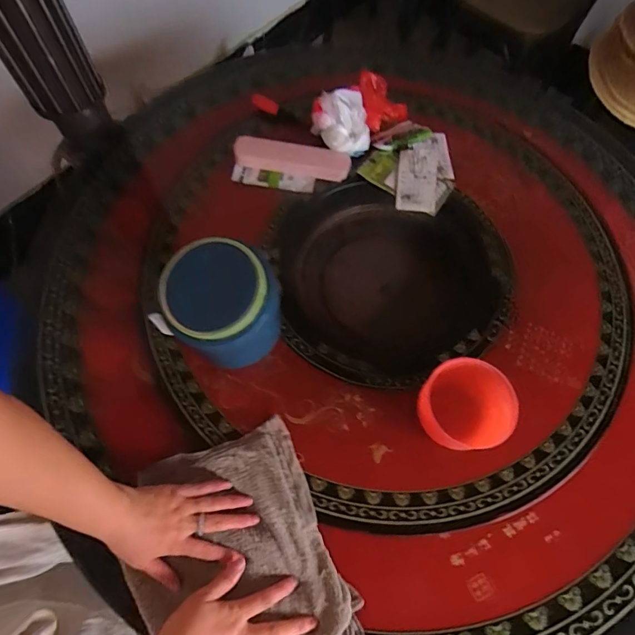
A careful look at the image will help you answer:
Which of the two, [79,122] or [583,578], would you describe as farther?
[79,122]

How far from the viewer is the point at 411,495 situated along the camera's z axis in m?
0.547

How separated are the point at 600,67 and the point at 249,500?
1.410 meters

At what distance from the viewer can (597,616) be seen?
1.746ft

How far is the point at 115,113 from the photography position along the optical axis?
3.581ft

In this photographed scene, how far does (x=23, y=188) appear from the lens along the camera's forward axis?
1106 millimetres

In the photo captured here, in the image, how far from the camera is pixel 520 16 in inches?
54.73

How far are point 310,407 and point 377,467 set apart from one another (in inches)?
4.59

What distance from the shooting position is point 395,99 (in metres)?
0.771

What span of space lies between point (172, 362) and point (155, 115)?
49.3 centimetres

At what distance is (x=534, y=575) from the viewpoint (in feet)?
1.804

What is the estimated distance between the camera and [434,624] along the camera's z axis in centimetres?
52.1

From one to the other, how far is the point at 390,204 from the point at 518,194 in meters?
0.234

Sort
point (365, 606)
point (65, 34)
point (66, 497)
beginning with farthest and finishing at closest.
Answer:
1. point (65, 34)
2. point (365, 606)
3. point (66, 497)

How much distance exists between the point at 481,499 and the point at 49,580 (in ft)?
2.267

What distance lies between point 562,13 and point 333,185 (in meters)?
1.264

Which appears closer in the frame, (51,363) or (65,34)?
(51,363)

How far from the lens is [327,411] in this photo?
1.907ft

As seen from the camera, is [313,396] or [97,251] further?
[97,251]

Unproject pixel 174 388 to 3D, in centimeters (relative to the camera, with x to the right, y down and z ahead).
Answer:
(-20.1, 10.1, 60.0)

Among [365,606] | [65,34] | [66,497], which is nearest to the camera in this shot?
[66,497]

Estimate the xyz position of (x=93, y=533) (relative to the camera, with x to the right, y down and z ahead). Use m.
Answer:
(-0.240, 0.231, 0.456)

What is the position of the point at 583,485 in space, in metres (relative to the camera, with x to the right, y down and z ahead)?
(0.369, 0.233, 0.592)
